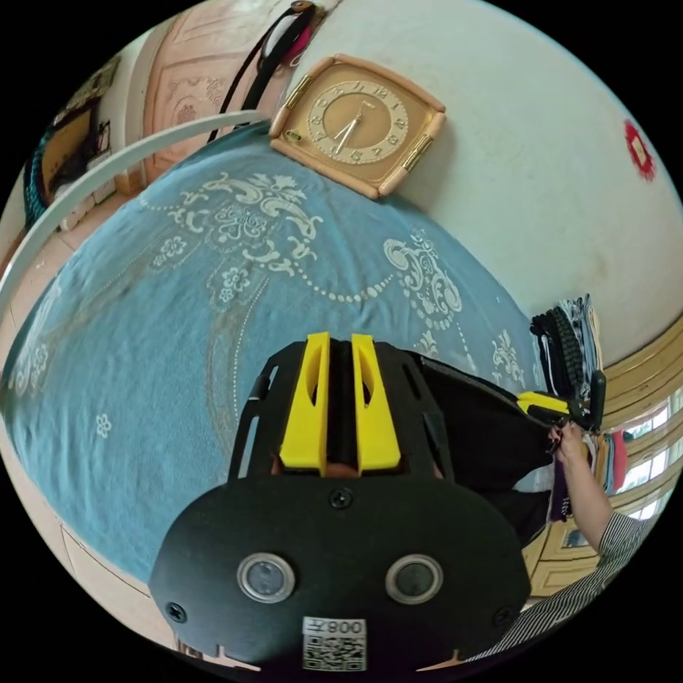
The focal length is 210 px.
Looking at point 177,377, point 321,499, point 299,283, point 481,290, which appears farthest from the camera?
point 481,290

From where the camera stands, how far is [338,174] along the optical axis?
471 millimetres

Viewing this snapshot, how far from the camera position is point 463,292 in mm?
540

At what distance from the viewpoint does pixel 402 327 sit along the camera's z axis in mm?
371

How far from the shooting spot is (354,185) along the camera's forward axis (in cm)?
48.7

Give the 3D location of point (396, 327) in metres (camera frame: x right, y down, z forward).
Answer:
(0.100, -0.025, 0.364)

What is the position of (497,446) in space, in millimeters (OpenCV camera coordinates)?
(364, 243, 358)

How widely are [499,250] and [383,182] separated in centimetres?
56.9

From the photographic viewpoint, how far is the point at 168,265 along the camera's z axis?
0.22m

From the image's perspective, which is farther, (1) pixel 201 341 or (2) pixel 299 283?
(2) pixel 299 283

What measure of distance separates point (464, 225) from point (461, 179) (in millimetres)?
185

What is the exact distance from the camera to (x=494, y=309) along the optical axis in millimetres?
614

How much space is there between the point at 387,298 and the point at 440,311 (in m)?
0.16

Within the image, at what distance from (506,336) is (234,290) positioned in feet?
2.69

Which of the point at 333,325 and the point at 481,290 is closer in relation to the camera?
the point at 333,325

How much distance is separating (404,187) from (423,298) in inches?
19.21

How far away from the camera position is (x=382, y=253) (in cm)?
43.3

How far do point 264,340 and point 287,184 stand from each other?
0.40 m

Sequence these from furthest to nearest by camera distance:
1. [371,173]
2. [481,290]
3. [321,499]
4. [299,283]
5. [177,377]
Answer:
[481,290] → [371,173] → [299,283] → [177,377] → [321,499]

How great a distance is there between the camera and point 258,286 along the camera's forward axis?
0.28 metres

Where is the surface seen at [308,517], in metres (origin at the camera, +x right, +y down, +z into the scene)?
(-0.009, 0.047, 0.042)

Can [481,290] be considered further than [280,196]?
Yes

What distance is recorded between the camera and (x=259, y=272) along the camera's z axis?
0.934 feet
